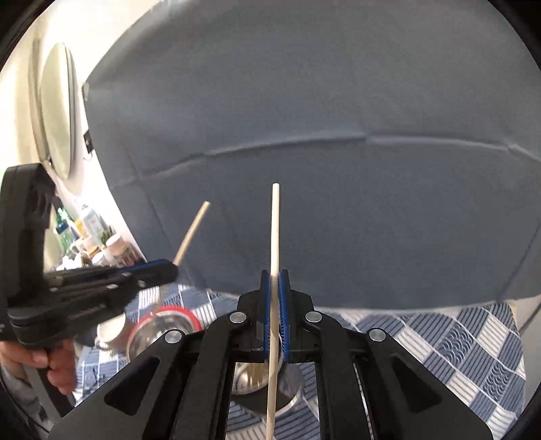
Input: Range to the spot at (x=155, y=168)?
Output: 32.2 centimeters
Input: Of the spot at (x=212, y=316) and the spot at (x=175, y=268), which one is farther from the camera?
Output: The spot at (x=212, y=316)
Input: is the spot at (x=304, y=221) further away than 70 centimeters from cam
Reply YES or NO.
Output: NO
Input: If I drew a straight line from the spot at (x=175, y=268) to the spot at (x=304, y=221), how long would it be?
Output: 17.7 centimeters
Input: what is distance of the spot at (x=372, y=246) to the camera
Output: 26.5 centimeters
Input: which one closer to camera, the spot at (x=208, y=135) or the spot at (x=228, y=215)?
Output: The spot at (x=208, y=135)
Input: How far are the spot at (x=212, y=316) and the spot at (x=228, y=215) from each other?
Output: 24.4 centimeters
